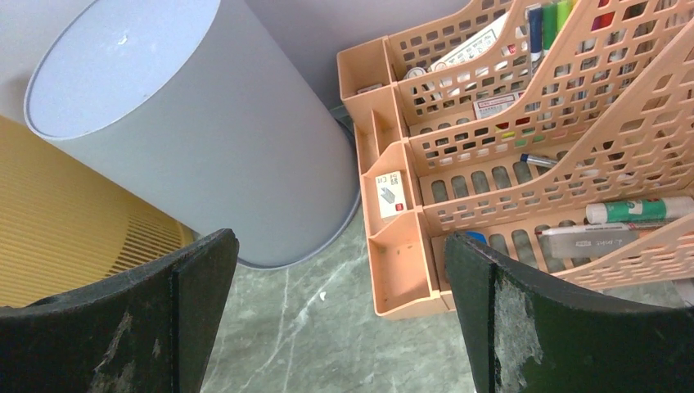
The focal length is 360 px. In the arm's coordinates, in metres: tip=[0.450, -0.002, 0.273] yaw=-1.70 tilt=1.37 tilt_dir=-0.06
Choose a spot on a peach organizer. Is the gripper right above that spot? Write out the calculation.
Peach organizer: at (628, 101)
Going straight down, the gripper lands at: (429, 326)
Error right in the image ≈ 0.155 m
Error up in the image ≈ 0.096 m
Image right, in the arm's axes = (cos(yaw), sin(yaw)) = (cos(-1.70), sin(-1.70)) = (-0.129, -0.992)
Image up, in the arm's axes = (-sin(yaw), cos(yaw)) = (0.992, -0.129)
Move = error right · image right + error up · image up = 0.155 · (-0.129, -0.992) + 0.096 · (0.992, -0.129) = (0.075, -0.166) m
Target = tip + move = (0.450, -0.002) + (0.075, -0.166) = (0.525, -0.168) m
Distance to move = √(0.075² + (-0.166)²) = 0.182 m
Lined up (within 0.02 m)? 0.182 ≥ 0.02, so no
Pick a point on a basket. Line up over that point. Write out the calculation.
Basket: at (83, 231)
Going straight down, the gripper lands at: (429, 326)
Error right in the image ≈ -0.345 m
Error up in the image ≈ 0.090 m
Image right, in the arm's axes = (cos(yaw), sin(yaw)) = (cos(-1.70), sin(-1.70)) = (-0.129, -0.992)
Image up, in the arm's axes = (-sin(yaw), cos(yaw)) = (0.992, -0.129)
Move = error right · image right + error up · image up = -0.345 · (-0.129, -0.992) + 0.090 · (0.992, -0.129) = (0.134, 0.331) m
Target = tip + move = (0.450, -0.002) + (0.134, 0.331) = (0.584, 0.329) m
Distance to move = √(0.134² + 0.331²) = 0.357 m
Lined up before moving (within 0.02 m)? 0.357 ≥ 0.02, so no
